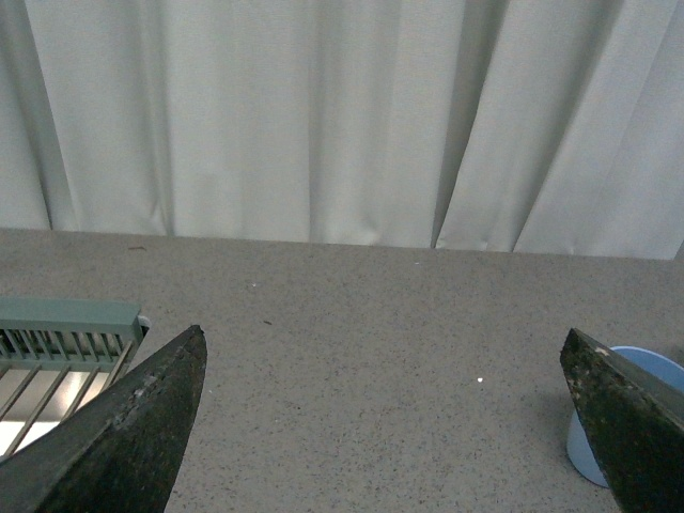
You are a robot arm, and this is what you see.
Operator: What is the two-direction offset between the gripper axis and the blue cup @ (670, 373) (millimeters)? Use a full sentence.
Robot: The alignment correction needed for the blue cup @ (670, 373) in gripper coordinates is 256 mm to the right and 178 mm down.
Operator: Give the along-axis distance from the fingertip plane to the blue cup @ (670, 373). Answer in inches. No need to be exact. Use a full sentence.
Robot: In the gripper's forward direction, the gap from the tips to the blue cup @ (670, 373) measures 7 in.
